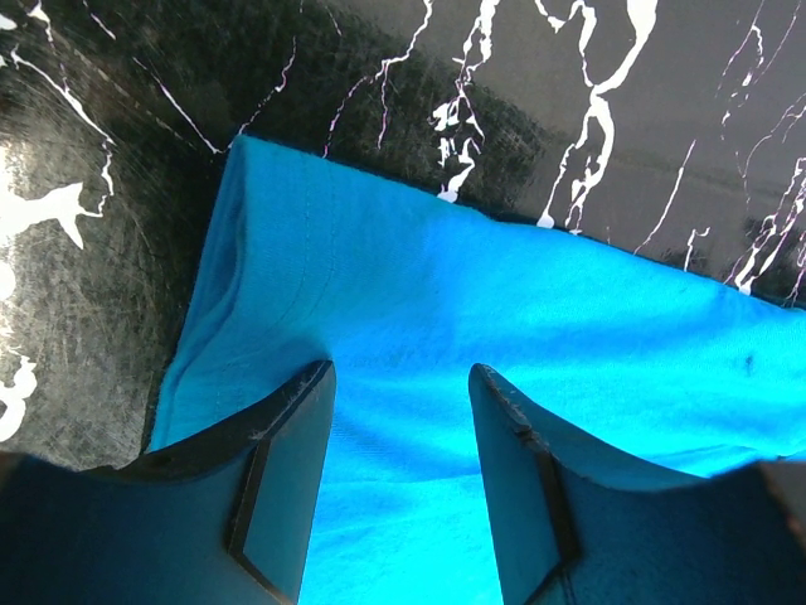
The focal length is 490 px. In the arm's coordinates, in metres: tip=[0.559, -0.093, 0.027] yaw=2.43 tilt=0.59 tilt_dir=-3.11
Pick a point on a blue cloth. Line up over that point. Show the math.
Blue cloth: pixel (340, 264)
Going straight down, the gripper lands at: (387, 356)
Offset right in the image ≈ -0.014 m
Offset up in the image ≈ 0.035 m
Image right, in the arm's axes = (cos(yaw), sin(yaw)) = (cos(2.43), sin(2.43)) = (-0.757, 0.653)
Image up, in the arm's axes = (-sin(yaw), cos(yaw)) = (-0.653, -0.757)
Move = offset right × image right + offset up × image up = -0.014 × (-0.757, 0.653) + 0.035 × (-0.653, -0.757) = (-0.012, -0.036) m
Target = tip + move = (0.559, -0.093) + (-0.012, -0.036) = (0.547, -0.129) m
Length of the move = √((-0.012)² + (-0.036)²) = 0.038 m
Lined up to begin with (within 0.02 m)? 0.038 ≥ 0.02, so no
